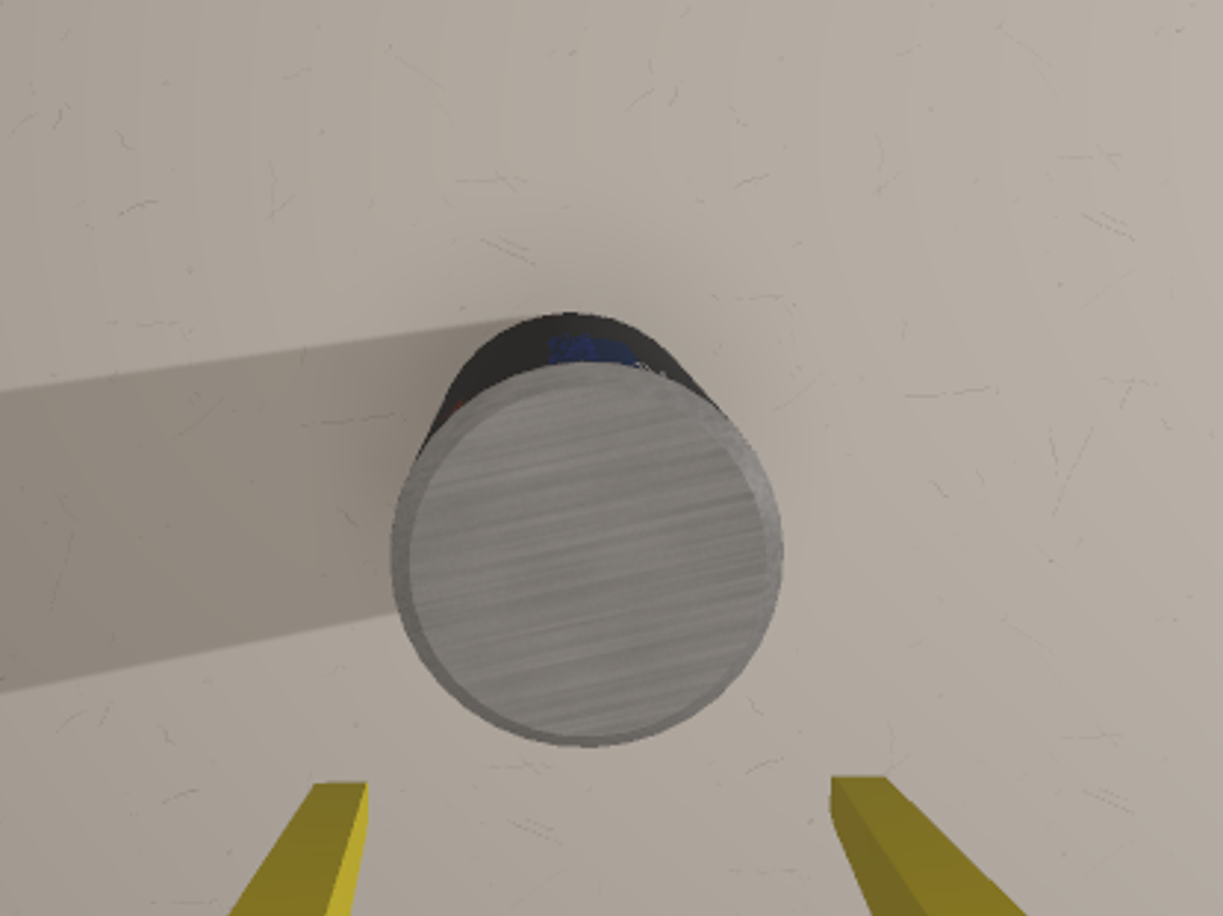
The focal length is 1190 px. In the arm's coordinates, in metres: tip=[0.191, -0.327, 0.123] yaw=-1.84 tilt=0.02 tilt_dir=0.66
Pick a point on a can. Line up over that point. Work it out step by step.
Can: at (584, 537)
Where the gripper would land: (576, 570)
Gap right in the image ≈ 0.002 m
Gap up in the image ≈ 0.006 m
Image right, in the arm's axes = (cos(yaw), sin(yaw)) = (cos(-1.84), sin(-1.84)) = (-0.266, -0.964)
Image up, in the arm's axes = (-sin(yaw), cos(yaw)) = (0.964, -0.266)
Move = gap right × image right + gap up × image up = 0.002 × (-0.266, -0.964) + 0.006 × (0.964, -0.266) = (0.005, -0.004) m
Goal = tip + move = (0.191, -0.327) + (0.005, -0.004) = (0.196, -0.331) m
Distance to move = √(0.005² + (-0.004)²) = 0.006 m
Lined up already (within 0.02 m)? 0.006 < 0.02, so yes
